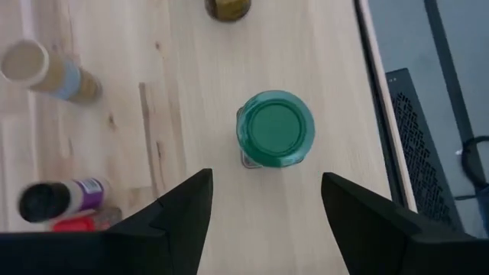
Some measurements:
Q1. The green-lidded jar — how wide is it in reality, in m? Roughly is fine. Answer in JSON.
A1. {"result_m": 0.04}

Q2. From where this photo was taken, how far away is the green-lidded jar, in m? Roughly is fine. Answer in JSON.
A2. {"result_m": 0.14}

